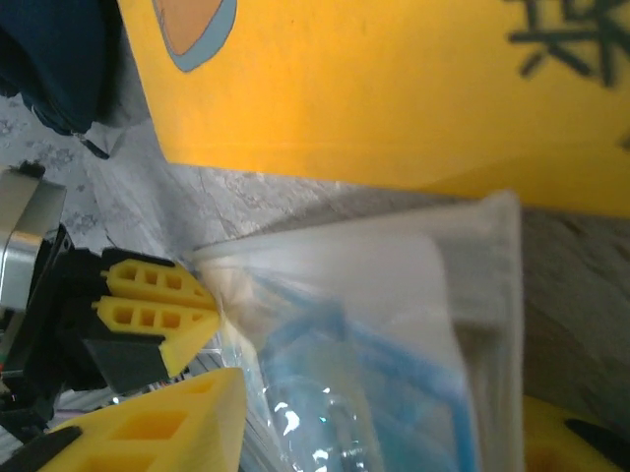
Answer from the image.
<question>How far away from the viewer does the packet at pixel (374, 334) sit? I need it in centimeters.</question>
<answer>9.6</answer>
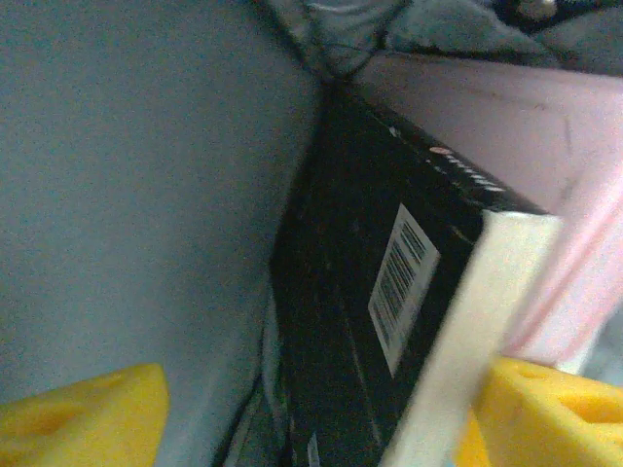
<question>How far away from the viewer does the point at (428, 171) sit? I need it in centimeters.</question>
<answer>9.4</answer>
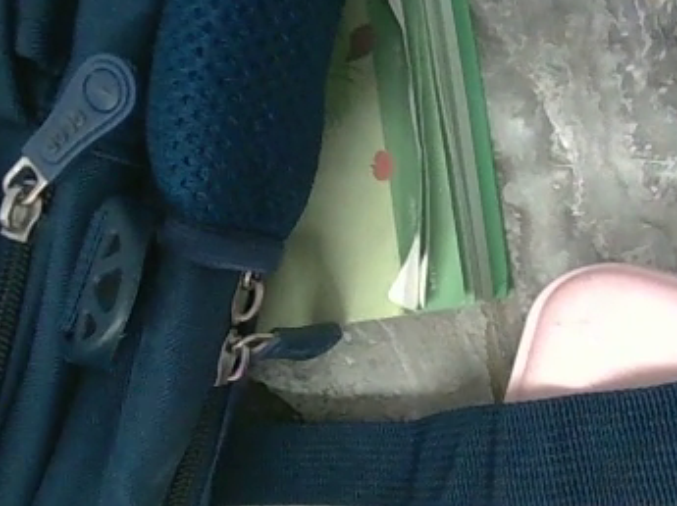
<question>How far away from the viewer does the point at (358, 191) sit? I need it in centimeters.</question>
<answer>20.3</answer>
